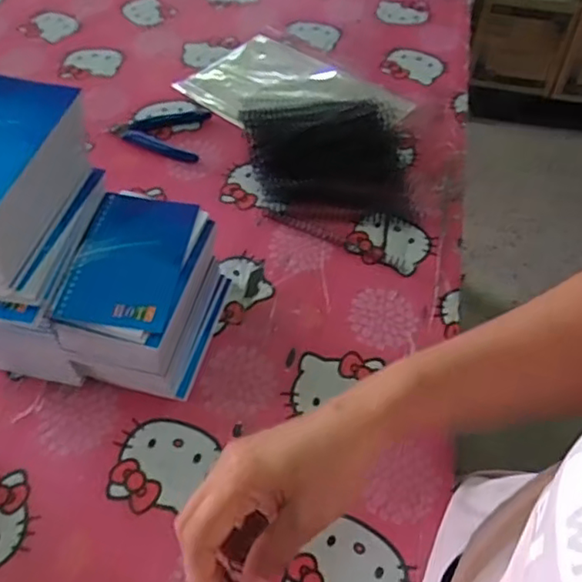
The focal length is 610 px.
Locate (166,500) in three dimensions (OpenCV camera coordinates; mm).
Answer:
(-92, 156, 453)

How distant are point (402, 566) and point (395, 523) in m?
0.030

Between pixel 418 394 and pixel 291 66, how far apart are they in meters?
0.595

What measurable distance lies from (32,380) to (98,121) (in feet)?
1.154

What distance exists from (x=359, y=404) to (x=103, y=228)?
0.274 metres

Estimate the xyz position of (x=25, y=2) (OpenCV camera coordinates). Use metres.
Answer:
(-0.398, -0.431, 0.911)

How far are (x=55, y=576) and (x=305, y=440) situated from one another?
0.235 m

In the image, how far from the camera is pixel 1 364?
1.675 feet

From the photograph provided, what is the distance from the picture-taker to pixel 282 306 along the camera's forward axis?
1.846 ft

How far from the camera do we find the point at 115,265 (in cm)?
47.1

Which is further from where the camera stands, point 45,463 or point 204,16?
point 204,16

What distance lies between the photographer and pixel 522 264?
67.38 inches

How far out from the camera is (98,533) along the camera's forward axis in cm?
43.9

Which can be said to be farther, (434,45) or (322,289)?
(434,45)

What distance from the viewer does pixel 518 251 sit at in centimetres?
175.1

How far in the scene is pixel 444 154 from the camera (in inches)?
27.48

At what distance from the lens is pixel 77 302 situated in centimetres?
44.6

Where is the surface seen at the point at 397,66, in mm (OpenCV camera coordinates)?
(141, -297, 806)

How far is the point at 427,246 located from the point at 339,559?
0.315 m

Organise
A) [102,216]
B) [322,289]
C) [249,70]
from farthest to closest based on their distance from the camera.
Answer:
1. [249,70]
2. [322,289]
3. [102,216]

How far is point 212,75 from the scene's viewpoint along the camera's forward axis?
2.578 ft

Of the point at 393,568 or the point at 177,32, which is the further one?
the point at 177,32

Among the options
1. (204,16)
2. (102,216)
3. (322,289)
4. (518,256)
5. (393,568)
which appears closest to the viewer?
(393,568)
